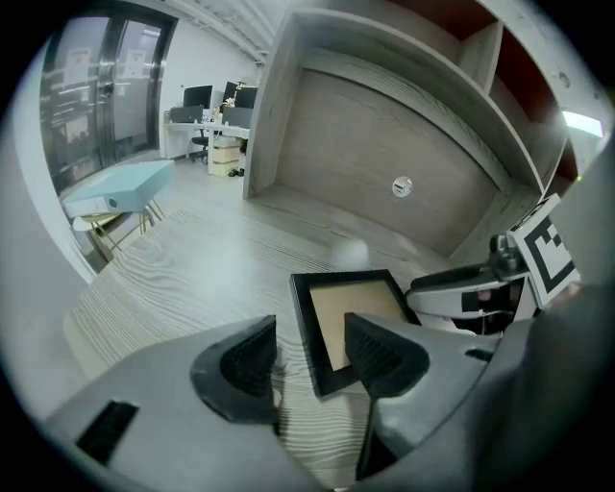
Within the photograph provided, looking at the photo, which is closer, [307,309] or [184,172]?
[307,309]

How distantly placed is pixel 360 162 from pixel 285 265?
0.287m

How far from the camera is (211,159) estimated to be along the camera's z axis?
69.58 inches

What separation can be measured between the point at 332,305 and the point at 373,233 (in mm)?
227

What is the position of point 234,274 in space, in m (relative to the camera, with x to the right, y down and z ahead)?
(-0.078, 0.031, 0.141)

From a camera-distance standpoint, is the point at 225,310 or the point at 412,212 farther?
the point at 412,212

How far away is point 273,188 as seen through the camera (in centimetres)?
32.2

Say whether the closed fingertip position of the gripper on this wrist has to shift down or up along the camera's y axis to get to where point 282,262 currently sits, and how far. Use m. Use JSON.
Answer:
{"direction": "up", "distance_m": 0.031}

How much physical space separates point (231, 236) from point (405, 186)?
1.269 feet

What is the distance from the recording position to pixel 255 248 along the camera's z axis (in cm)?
17.6

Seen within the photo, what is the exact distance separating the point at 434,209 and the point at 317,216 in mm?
328

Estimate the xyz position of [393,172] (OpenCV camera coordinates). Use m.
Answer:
(0.198, -0.170, 0.292)

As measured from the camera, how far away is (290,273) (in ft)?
0.544

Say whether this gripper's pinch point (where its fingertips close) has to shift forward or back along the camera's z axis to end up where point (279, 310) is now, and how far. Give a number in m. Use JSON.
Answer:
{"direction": "forward", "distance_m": 0.019}

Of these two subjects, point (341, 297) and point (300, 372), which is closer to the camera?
point (300, 372)

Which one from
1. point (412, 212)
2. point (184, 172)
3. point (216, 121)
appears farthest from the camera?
point (184, 172)

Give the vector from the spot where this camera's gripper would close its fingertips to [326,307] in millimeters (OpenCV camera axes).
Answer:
(9, 11, 31)

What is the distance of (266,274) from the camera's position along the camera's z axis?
0.507ft

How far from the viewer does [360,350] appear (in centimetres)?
7.4

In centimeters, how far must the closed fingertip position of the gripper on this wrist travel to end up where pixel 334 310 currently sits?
3.9

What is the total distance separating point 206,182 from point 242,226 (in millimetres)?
2231

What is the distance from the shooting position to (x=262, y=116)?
175 millimetres

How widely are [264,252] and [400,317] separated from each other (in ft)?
0.629

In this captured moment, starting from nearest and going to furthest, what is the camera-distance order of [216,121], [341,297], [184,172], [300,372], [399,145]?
[300,372]
[341,297]
[399,145]
[216,121]
[184,172]

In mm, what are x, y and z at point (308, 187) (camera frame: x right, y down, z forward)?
(-1, -145, 356)

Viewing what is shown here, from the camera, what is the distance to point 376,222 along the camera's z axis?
37.4cm

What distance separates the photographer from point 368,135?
0.837 ft
